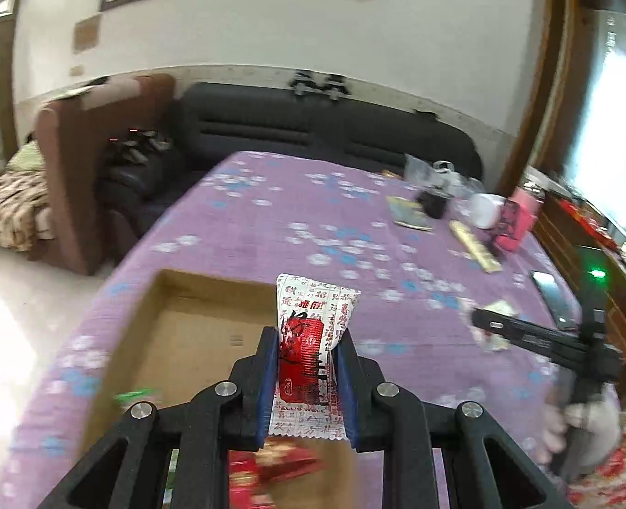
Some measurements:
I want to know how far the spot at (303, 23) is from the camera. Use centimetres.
122.0 centimetres
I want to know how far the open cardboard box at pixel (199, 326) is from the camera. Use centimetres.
27.3 centimetres
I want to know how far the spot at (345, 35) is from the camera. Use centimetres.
125.7 centimetres
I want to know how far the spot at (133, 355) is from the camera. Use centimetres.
21.9 centimetres
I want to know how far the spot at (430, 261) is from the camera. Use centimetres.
45.1 centimetres
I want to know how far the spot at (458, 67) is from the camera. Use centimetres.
128.3 centimetres
